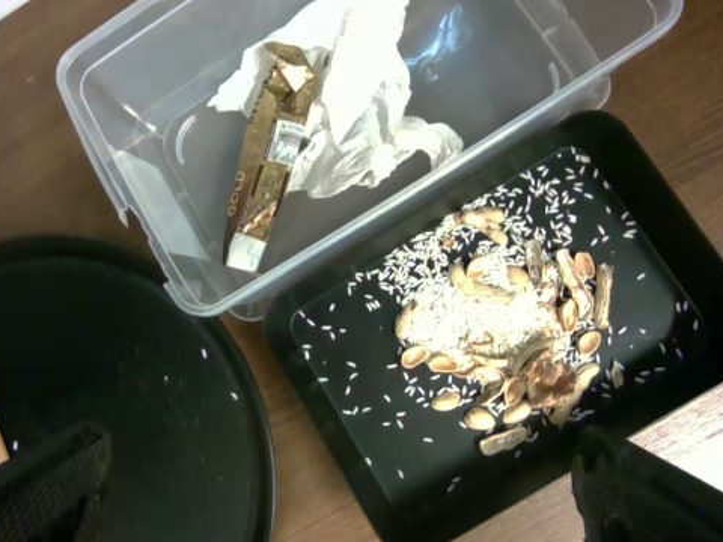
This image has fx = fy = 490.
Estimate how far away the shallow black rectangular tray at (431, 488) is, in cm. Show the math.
True size ≈ 27.4 cm
Opposite edges: (324, 436), (692, 220)
Size in the image = √((692 - 324)² + (436 - 220)²) = 427 px
Distance from the camera = focal length · true size / size in the image = 490 · 27.4 / 427 = 31.4 cm
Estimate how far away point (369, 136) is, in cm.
34.1
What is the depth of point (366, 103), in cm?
34.4
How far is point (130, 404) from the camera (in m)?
0.366
